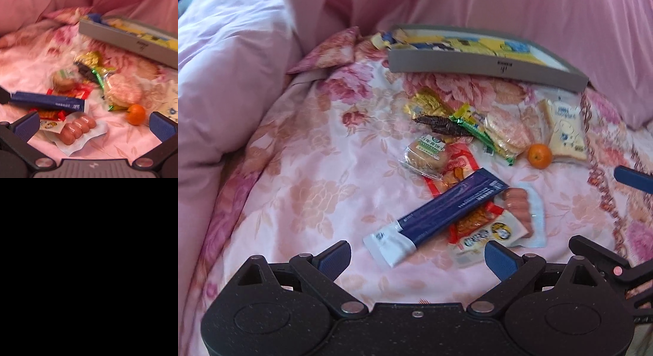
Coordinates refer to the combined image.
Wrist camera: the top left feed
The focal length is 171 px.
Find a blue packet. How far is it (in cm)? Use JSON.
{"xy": [49, 101], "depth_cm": 27.2}
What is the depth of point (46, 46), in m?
0.472
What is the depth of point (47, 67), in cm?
38.7
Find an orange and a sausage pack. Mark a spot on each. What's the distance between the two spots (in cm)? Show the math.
Orange: at (136, 114), depth ~ 26.6 cm
Sausage pack: at (78, 128), depth ~ 23.8 cm
Offset across the image ~ 9.3 cm
Depth offset = 26.6 - 23.8 = 2.8 cm
Distance = sqrt(offset across the image**2 + depth offset**2) = sqrt(9.3**2 + 2.8**2) = 9.7 cm
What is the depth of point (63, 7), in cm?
52.9
